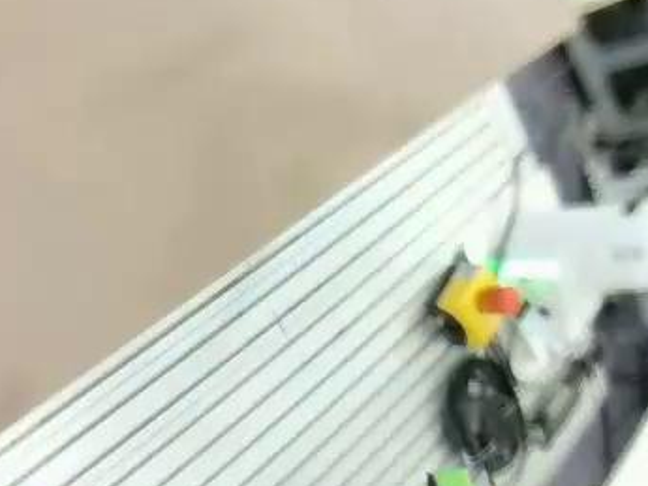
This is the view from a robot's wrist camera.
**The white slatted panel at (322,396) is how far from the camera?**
74.2cm, roughly.

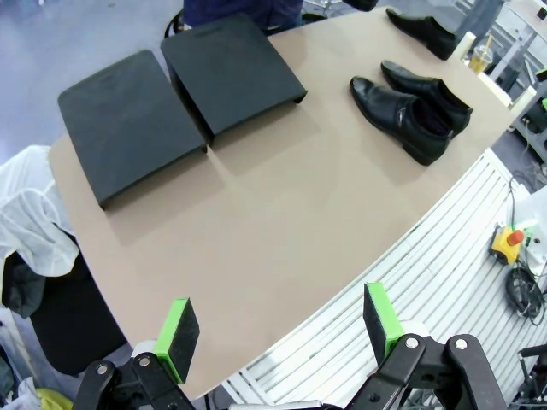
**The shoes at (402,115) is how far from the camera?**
59.0cm, roughly.

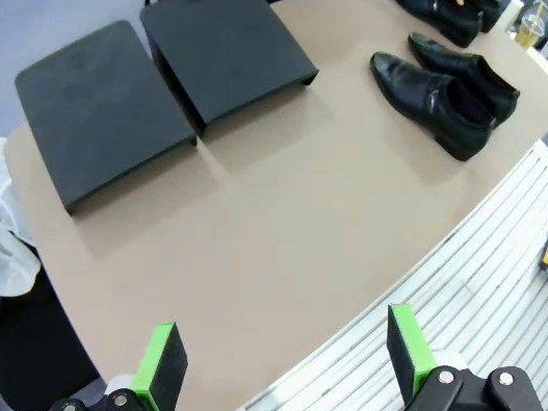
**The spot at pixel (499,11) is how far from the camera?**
76.1cm, roughly.

